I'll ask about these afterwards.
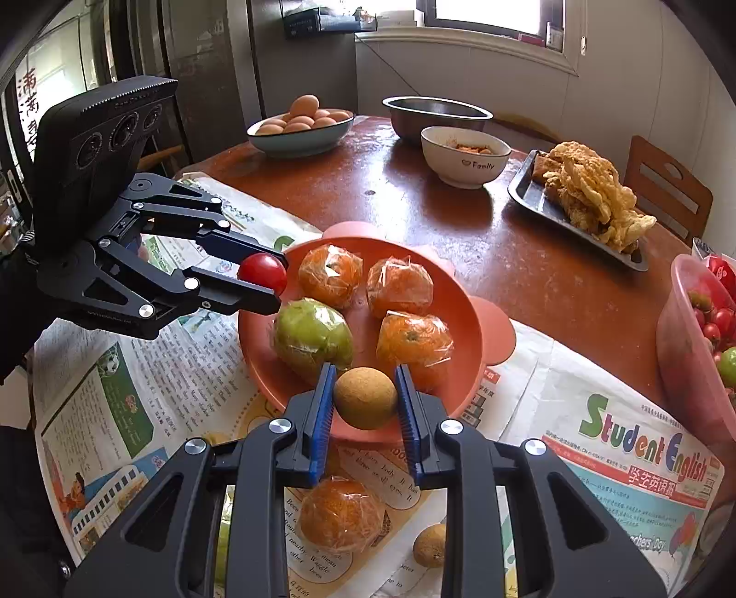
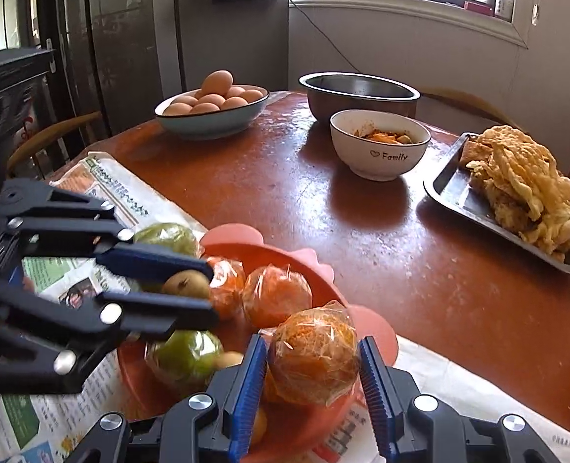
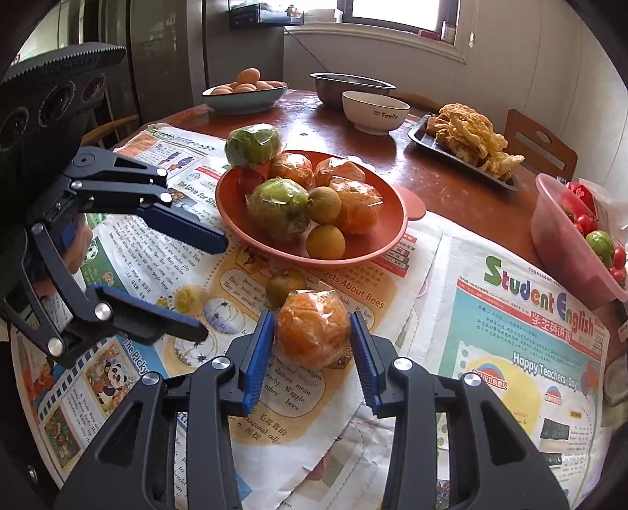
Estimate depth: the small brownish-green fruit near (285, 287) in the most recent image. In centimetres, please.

The depth of the small brownish-green fruit near (285, 287) in the most recent image is 13.0 cm.

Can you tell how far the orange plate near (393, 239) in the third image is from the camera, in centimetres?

Measured from the camera, the orange plate near (393, 239) in the third image is 14.9 cm away.

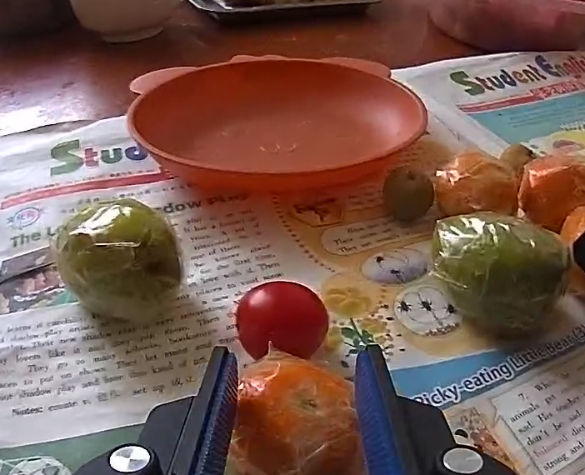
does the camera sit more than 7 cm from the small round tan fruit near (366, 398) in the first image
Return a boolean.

true

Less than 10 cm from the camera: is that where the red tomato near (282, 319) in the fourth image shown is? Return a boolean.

false

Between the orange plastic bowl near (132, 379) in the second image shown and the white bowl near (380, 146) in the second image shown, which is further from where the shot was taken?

Of the white bowl near (380, 146) in the second image shown and the orange plastic bowl near (132, 379) in the second image shown, the more remote from the camera is the white bowl.

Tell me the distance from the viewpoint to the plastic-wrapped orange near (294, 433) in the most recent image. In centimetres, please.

Measured from the camera, the plastic-wrapped orange near (294, 433) in the most recent image is 11.7 cm away.

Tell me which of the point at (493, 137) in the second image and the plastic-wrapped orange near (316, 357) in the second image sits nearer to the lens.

Between the point at (493, 137) in the second image and the plastic-wrapped orange near (316, 357) in the second image, the one that comes first in depth is the plastic-wrapped orange near (316, 357) in the second image.

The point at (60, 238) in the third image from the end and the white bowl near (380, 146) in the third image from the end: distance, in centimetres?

Taking depth into account, the point at (60, 238) in the third image from the end and the white bowl near (380, 146) in the third image from the end are 27.1 cm apart.

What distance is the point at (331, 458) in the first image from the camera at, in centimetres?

Looking through the camera, the point at (331, 458) in the first image is about 13.4 cm away.

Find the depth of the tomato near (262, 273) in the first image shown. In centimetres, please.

The tomato near (262, 273) in the first image shown sits 14.8 cm from the camera.

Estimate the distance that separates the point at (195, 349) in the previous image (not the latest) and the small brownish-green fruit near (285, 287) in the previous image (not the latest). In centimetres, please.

From the point at (195, 349) in the previous image (not the latest) to the small brownish-green fruit near (285, 287) in the previous image (not the latest) it is 6.5 cm.

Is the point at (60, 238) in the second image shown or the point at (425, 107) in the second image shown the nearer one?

Of the point at (60, 238) in the second image shown and the point at (425, 107) in the second image shown, the lower depth value goes to the point at (60, 238) in the second image shown.

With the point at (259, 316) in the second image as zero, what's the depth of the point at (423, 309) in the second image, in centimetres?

Seen from the camera, the point at (423, 309) in the second image lies further off than the point at (259, 316) in the second image by about 3.9 cm.

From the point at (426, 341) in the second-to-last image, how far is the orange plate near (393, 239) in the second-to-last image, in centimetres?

The point at (426, 341) in the second-to-last image and the orange plate near (393, 239) in the second-to-last image are 6.9 cm apart.

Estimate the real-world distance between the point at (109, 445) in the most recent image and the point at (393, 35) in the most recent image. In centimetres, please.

The vector from the point at (109, 445) in the most recent image to the point at (393, 35) in the most recent image has a length of 43.6 cm.

